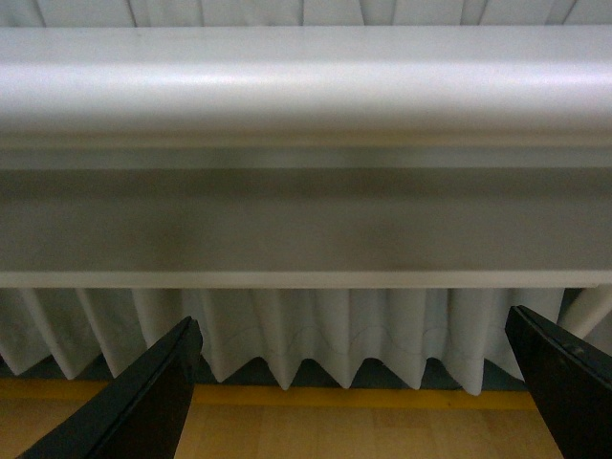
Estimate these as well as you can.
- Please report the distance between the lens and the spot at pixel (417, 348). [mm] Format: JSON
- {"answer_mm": 771}
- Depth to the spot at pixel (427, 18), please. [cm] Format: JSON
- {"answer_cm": 49.3}
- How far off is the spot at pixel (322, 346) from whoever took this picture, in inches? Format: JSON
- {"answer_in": 32.2}
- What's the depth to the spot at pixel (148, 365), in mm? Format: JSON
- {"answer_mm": 78}
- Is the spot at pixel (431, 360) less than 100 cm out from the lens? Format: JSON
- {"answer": true}
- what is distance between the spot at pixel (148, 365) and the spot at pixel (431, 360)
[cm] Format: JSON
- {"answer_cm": 80.3}
